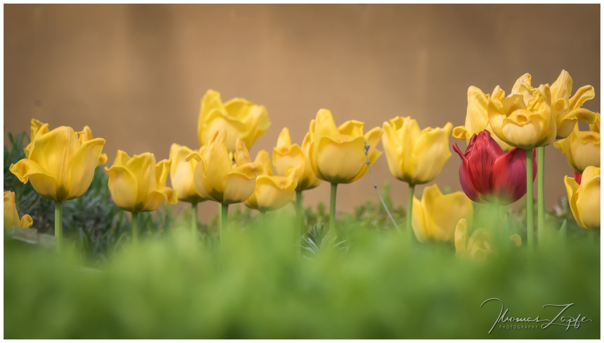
the yellow tulip at [59, 164] measured width: 76 millimetres.
object width the red tulip at [493, 171]: 69 millimetres.
the yellow tulip at [59, 164] depth estimate: 486 millimetres.
